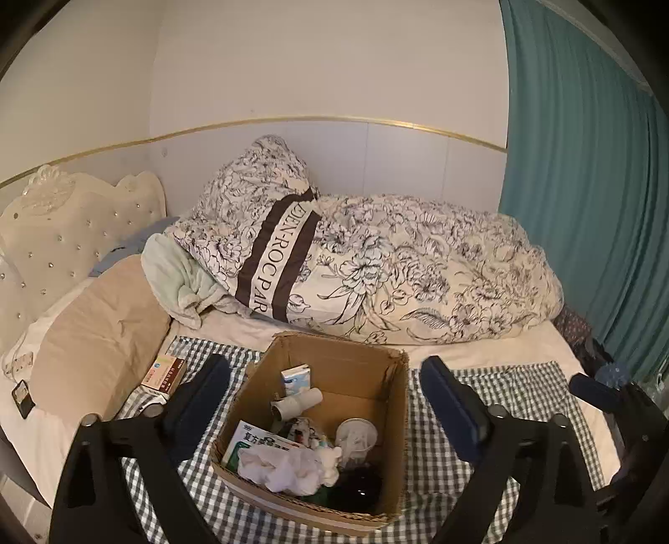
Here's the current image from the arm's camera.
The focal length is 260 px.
<question>Determine the physical width of the blue-white packet at (x=297, y=376). Give it in cm.</question>
<answer>About 5.1cm.</answer>
<question>Camera-wise, the small white plush toy at (x=330, y=460) or the floral duvet at (x=397, y=268), which is closer?</question>
<answer>That would be the small white plush toy.</answer>
